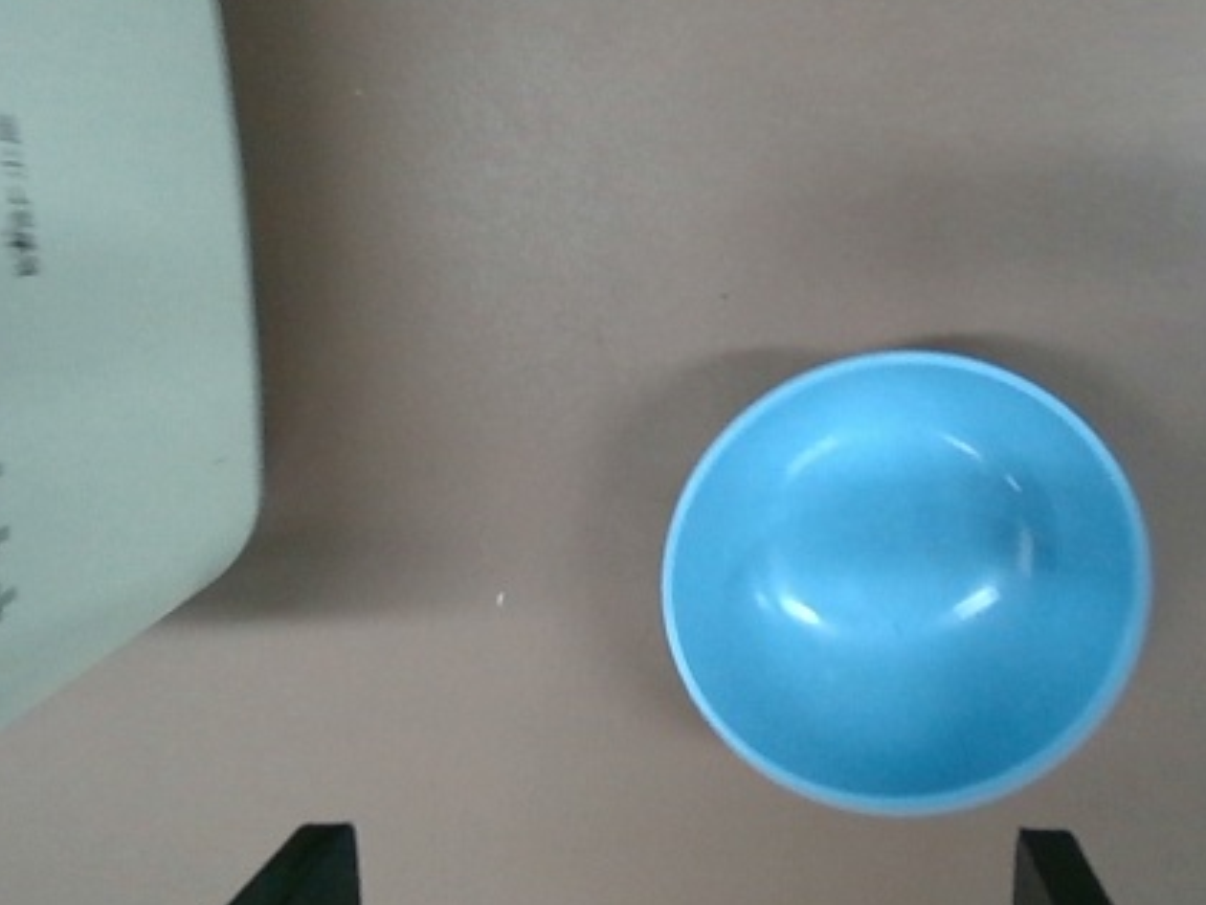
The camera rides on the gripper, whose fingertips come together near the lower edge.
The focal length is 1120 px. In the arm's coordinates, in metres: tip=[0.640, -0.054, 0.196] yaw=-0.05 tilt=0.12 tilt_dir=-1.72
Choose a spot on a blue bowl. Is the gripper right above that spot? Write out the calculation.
Blue bowl: pixel (908, 547)
Where the gripper would land: (728, 561)
Error right in the picture ≈ 0.055 m
Error up in the picture ≈ 0.001 m
Picture right, in the arm's axes = (cos(yaw), sin(yaw)) = (cos(-0.05), sin(-0.05)) = (0.999, -0.050)
Picture up, in the arm's axes = (-sin(yaw), cos(yaw)) = (0.050, 0.999)
Move = error right × picture right + error up × picture up = 0.055 × (0.999, -0.050) + 0.001 × (0.050, 0.999) = (0.055, -0.002) m
New position = tip + move = (0.640, -0.054) + (0.055, -0.002) = (0.695, -0.056) m
Length of the move = √(0.055² + (-0.002)²) = 0.055 m
Lined up (within 0.02 m)? 0.055 ≥ 0.02, so no
